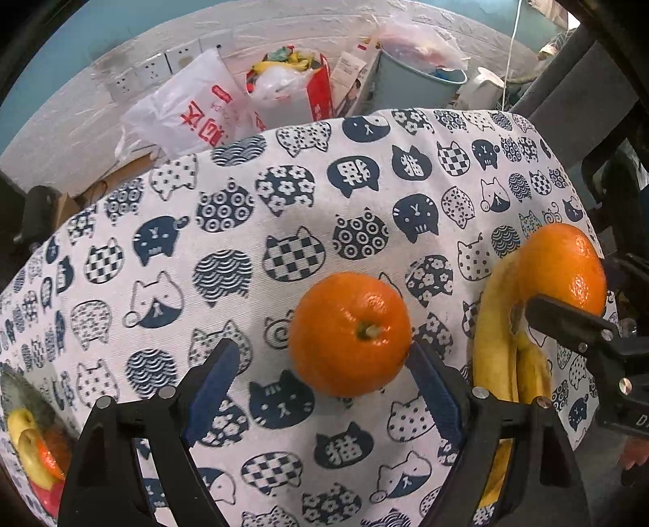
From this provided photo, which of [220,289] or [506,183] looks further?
[506,183]

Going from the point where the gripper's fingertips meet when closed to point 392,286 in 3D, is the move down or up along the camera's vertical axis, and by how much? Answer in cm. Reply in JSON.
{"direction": "up", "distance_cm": 2.6}

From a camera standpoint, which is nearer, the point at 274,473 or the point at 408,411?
the point at 274,473

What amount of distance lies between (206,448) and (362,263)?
0.538 feet

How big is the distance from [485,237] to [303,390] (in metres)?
0.19

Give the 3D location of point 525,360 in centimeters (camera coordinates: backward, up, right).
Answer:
(-14.1, -7.0, 16.3)

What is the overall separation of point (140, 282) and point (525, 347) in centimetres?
29.6

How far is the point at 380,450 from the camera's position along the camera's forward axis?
13.3cm

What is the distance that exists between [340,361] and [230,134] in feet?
1.93

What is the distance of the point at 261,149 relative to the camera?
0.523 ft

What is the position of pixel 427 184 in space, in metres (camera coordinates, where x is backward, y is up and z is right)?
(-0.179, 0.072, 0.084)

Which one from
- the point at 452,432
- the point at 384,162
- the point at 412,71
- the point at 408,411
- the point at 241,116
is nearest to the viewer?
the point at 452,432

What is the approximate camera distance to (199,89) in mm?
378

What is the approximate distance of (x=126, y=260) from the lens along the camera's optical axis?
0.457 feet

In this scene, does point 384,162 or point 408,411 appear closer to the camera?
point 408,411

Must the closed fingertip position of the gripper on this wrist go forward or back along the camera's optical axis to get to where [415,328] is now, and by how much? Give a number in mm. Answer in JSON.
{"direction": "forward", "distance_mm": 30}

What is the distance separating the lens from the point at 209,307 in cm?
14.6

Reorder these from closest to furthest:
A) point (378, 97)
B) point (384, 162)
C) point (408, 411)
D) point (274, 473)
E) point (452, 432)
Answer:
point (452, 432), point (274, 473), point (408, 411), point (384, 162), point (378, 97)

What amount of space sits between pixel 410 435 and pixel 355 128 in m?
0.23

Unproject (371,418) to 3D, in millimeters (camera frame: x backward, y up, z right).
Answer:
(-140, -95, 31)

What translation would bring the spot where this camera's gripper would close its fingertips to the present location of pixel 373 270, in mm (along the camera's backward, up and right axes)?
(-37, 37, 34)

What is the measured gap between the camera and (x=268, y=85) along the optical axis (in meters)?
0.36

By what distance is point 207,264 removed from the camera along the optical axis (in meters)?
0.15

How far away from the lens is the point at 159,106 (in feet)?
1.15

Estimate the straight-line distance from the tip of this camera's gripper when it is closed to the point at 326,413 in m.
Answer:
0.05

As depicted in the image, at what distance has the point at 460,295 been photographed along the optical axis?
0.17 m
